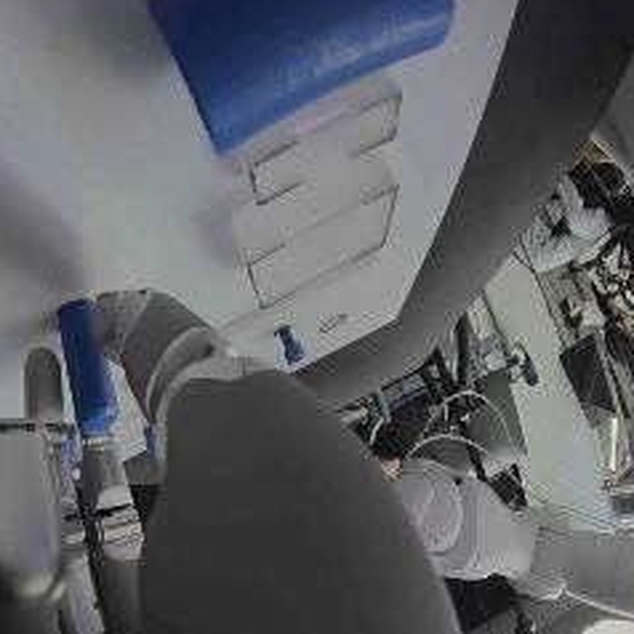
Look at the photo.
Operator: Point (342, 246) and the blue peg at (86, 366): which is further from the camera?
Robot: point (342, 246)
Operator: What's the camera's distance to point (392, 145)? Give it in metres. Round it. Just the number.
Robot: 0.16
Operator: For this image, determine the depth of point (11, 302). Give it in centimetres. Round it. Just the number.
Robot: 10
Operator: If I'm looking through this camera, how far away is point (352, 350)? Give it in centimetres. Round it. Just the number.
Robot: 44
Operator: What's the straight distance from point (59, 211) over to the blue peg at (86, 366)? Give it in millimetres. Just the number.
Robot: 43
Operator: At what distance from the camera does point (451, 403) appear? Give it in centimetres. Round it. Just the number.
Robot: 92
